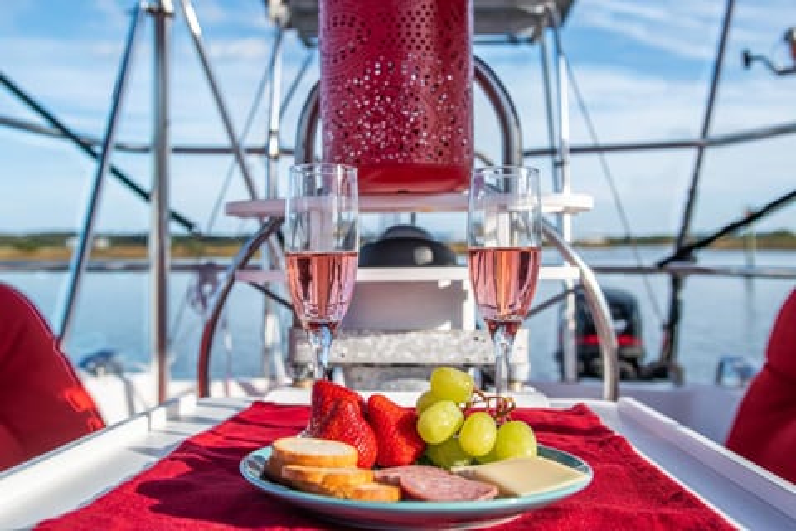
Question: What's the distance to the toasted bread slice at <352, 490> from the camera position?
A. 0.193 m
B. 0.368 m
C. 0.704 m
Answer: C

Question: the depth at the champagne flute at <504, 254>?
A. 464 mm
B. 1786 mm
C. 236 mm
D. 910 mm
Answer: D

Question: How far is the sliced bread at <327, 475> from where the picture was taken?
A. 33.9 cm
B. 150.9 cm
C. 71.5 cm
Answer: C

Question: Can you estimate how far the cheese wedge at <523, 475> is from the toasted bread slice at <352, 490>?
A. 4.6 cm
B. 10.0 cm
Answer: B

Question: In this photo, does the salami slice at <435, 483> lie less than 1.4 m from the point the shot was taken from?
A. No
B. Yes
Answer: B

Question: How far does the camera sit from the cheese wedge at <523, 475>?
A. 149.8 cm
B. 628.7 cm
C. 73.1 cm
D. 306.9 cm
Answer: C

